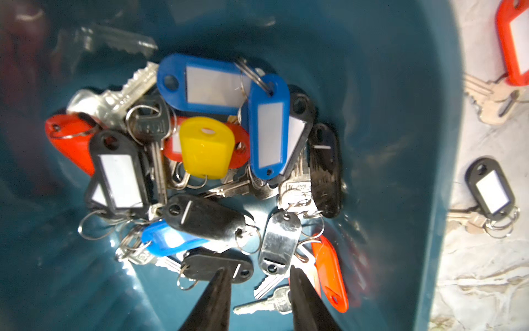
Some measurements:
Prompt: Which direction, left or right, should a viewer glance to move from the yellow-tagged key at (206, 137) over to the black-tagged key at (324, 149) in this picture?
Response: right

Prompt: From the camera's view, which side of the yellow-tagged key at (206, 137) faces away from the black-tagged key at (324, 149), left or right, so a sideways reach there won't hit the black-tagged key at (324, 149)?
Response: left

